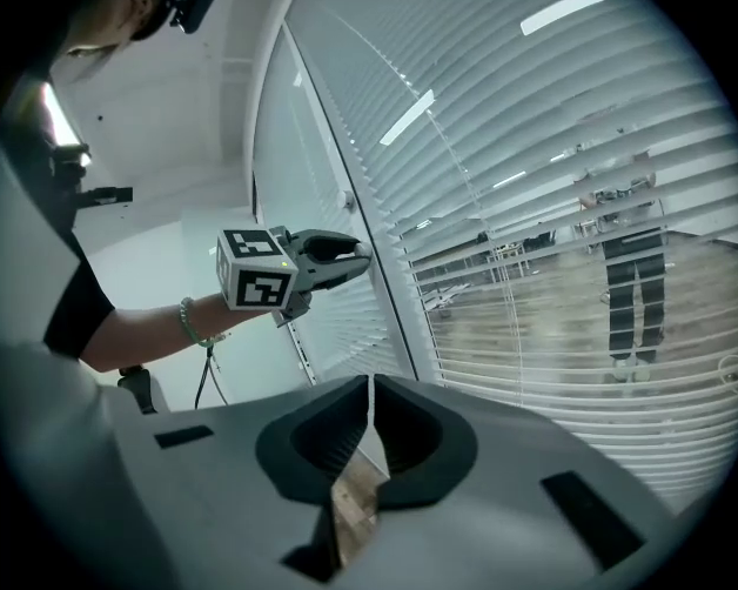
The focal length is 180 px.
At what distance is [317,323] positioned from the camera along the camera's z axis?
0.787 m

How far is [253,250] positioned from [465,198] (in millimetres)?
237

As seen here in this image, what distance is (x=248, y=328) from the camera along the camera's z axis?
72.51 inches

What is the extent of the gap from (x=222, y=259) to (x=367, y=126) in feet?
0.969

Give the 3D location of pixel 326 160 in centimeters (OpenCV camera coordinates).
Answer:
(-10.1, -31.6, 35.1)

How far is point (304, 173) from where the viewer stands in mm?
459

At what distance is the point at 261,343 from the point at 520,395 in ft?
7.587

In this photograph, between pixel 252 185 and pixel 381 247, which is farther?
pixel 252 185

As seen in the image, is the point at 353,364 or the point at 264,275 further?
the point at 353,364

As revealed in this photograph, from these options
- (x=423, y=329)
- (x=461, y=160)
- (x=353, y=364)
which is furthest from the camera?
(x=353, y=364)

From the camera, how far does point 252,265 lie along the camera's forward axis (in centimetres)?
15.6

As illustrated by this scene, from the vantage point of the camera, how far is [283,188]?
660 millimetres

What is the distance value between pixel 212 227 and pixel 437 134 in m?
2.835

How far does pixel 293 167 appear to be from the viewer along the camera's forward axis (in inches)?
20.55

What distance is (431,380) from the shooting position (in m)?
0.284

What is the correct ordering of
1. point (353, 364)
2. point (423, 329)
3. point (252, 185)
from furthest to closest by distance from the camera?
point (252, 185) > point (353, 364) > point (423, 329)

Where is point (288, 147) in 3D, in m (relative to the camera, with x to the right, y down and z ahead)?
(-0.301, -0.551, 0.512)

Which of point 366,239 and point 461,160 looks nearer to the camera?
point 461,160

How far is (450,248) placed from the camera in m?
0.199

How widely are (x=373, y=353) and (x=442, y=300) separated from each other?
0.274m

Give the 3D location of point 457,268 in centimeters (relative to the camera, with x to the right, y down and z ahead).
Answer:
(10.6, -3.1, 19.8)

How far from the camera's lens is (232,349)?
172.0 centimetres

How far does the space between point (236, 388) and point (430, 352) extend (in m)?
2.426
